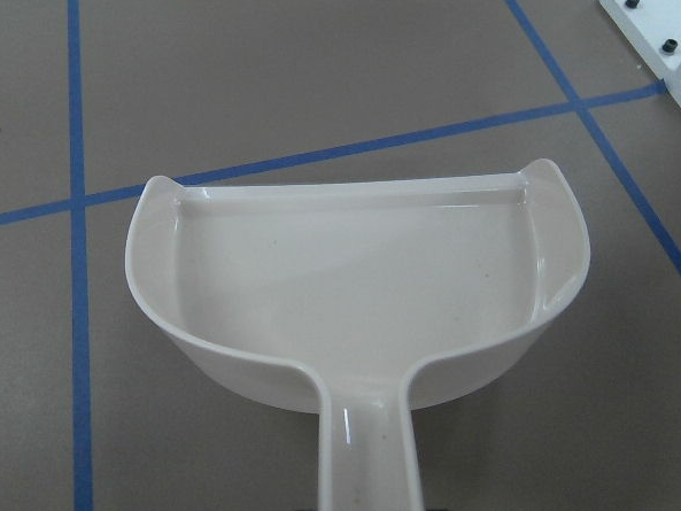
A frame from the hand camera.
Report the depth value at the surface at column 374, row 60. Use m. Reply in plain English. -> The distance from the camera to the surface at column 374, row 60 is 0.456 meters.
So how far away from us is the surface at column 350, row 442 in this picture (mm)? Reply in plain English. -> The surface at column 350, row 442 is at a depth of 165 millimeters.
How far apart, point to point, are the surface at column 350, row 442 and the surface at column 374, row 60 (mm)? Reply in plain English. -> A string stretched from the surface at column 350, row 442 to the surface at column 374, row 60 would measure 369 millimeters.
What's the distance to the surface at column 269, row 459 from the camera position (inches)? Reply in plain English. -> The range from the camera to the surface at column 269, row 459 is 11.8 inches.
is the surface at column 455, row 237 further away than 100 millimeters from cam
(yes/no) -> Yes
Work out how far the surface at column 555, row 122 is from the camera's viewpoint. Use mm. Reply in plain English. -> The surface at column 555, row 122 sits 423 millimeters from the camera.
